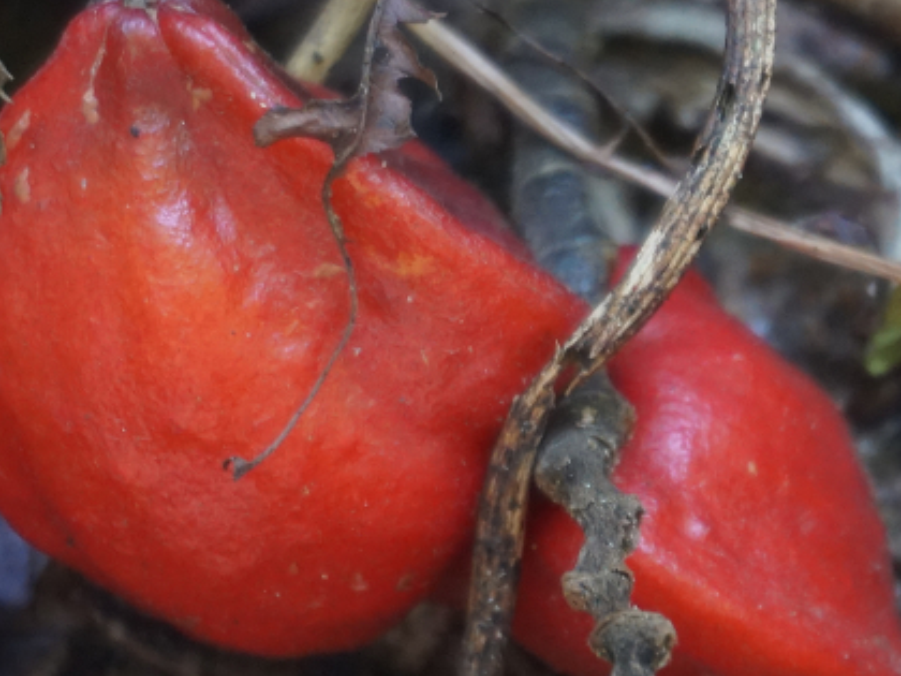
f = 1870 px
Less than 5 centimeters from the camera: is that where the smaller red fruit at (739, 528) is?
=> No
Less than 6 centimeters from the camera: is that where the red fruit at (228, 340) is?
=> No
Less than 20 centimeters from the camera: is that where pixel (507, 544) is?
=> Yes
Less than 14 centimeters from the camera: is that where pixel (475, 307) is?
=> Yes
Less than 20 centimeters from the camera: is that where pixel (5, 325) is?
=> Yes
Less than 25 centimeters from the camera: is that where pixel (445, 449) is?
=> Yes
